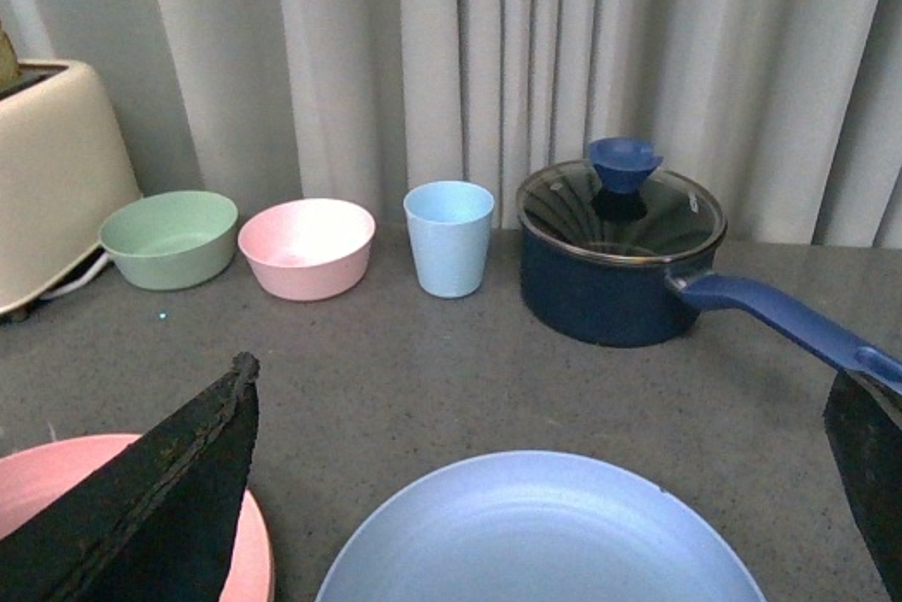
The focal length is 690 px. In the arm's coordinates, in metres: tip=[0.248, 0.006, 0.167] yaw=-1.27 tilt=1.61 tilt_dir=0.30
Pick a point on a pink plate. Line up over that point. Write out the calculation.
Pink plate: at (30, 476)
Going straight down, the gripper lands: below the image
Error right in the image ≈ -0.275 m
Error up in the image ≈ 0.204 m
Image right, in the arm's axes = (cos(yaw), sin(yaw)) = (cos(-1.27), sin(-1.27)) = (0.296, -0.955)
Image up, in the arm's axes = (-sin(yaw), cos(yaw)) = (0.955, 0.296)
Move = error right × image right + error up × image up = -0.275 × (0.296, -0.955) + 0.204 × (0.955, 0.296) = (0.113, 0.323) m
Target = tip + move = (0.248, 0.006) + (0.113, 0.323) = (0.361, 0.329) m
Distance to move = √(0.113² + 0.323²) = 0.342 m
Lined up already (within 0.02 m)? 0.342 ≥ 0.02, so no
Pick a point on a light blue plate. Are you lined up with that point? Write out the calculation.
Light blue plate: at (538, 554)
Going straight down, the gripper lands: below the image
Error right in the image ≈ 0.017 m
Error up in the image ≈ 0.174 m
Image right, in the arm's axes = (cos(yaw), sin(yaw)) = (cos(-1.27), sin(-1.27)) = (0.296, -0.955)
Image up, in the arm's axes = (-sin(yaw), cos(yaw)) = (0.955, 0.296)
Move = error right × image right + error up × image up = 0.017 × (0.296, -0.955) + 0.174 × (0.955, 0.296) = (0.171, 0.035) m
Target = tip + move = (0.248, 0.006) + (0.171, 0.035) = (0.419, 0.041) m
Distance to move = √(0.171² + 0.035²) = 0.175 m
Lined up (within 0.02 m)? 0.175 ≥ 0.02, so no
